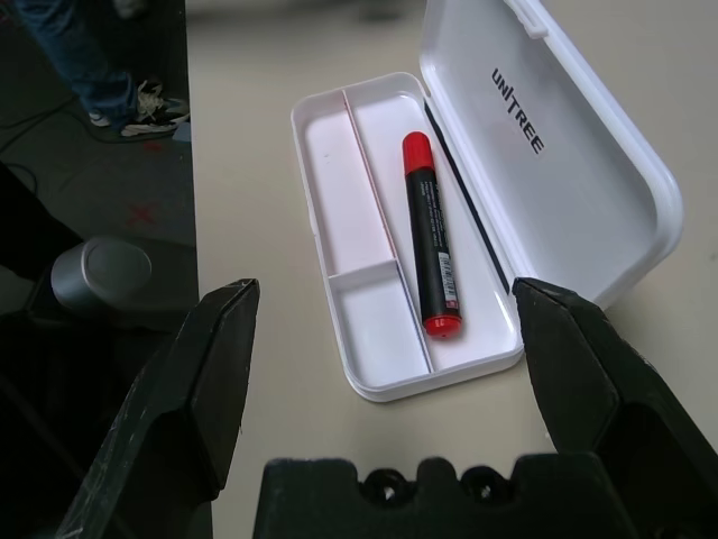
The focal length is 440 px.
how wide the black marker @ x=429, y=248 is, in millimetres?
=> 17 millimetres, roughly.
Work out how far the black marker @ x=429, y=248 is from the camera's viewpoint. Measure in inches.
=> Somewhere near 8.7 inches.
